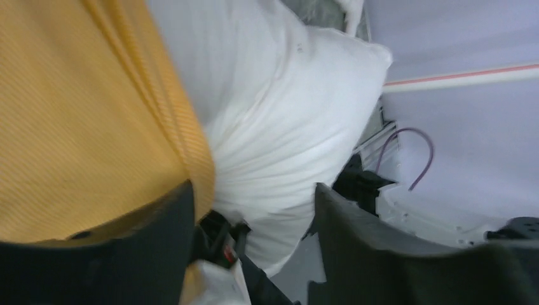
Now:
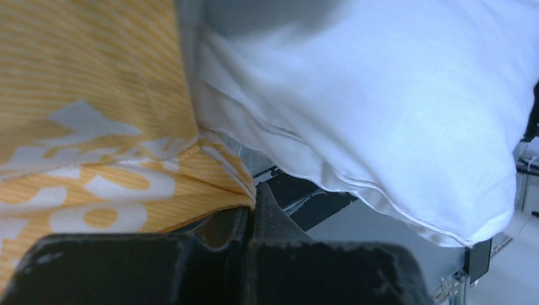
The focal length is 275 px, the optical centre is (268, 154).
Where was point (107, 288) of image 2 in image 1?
on the gripper
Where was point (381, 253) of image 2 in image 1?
on the gripper
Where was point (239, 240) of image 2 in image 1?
on the gripper
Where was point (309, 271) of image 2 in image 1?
on the gripper
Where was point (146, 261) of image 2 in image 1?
on the gripper
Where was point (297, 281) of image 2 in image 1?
on the gripper
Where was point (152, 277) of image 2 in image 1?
on the gripper
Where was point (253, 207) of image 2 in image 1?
on the gripper
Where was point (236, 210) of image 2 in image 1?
on the gripper
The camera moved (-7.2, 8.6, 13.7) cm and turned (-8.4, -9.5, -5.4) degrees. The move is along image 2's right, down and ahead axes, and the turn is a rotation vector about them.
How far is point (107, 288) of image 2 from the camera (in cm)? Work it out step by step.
In image 1: it moves with the camera, so can't triangulate
Depth by eye ≈ 3.0 cm
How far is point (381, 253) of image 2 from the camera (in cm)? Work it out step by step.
In image 1: it moves with the camera, so can't triangulate
Depth by eye ≈ 3.3 cm
